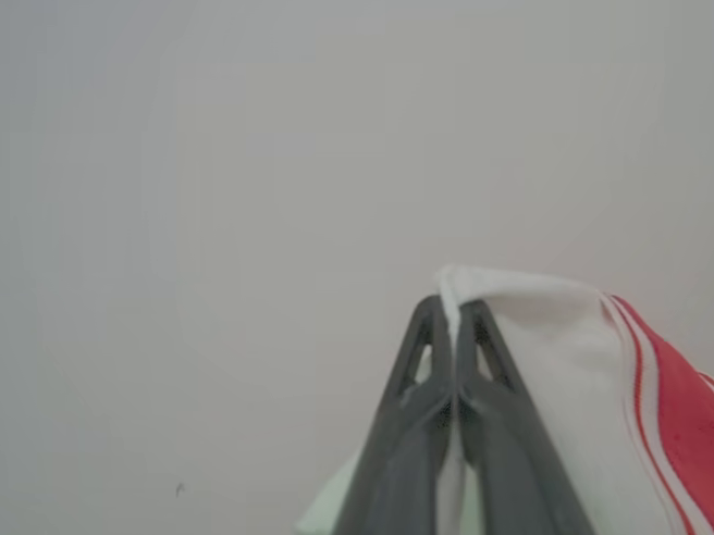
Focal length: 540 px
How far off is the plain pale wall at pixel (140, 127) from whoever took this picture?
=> 36.1 centimetres
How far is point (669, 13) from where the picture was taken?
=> 37.5 centimetres
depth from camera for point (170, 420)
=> 36.9 centimetres
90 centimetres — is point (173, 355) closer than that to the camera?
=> Yes
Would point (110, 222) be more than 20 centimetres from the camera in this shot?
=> Yes
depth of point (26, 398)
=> 36.0 centimetres
